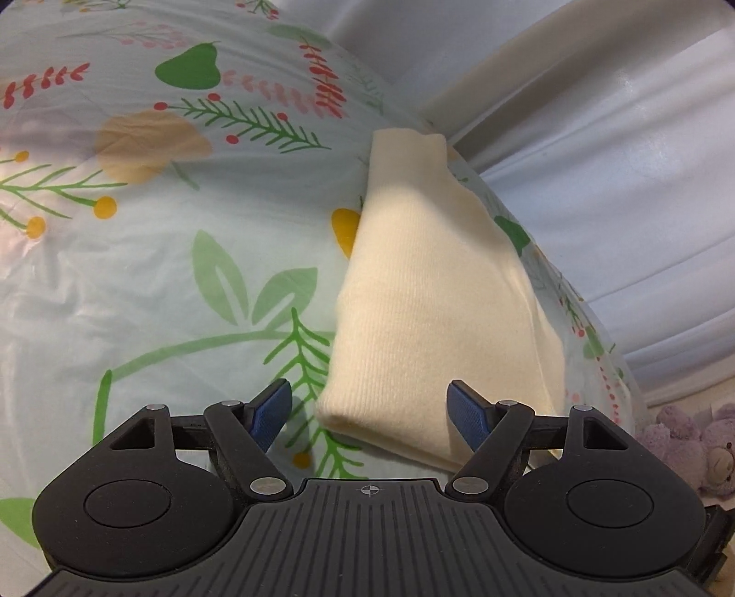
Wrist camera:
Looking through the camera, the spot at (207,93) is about 21 centimeters away.
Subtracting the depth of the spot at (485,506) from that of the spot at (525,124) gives 34 centimeters.
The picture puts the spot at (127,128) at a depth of 16 centimeters.
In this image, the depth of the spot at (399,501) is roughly 6 centimeters.
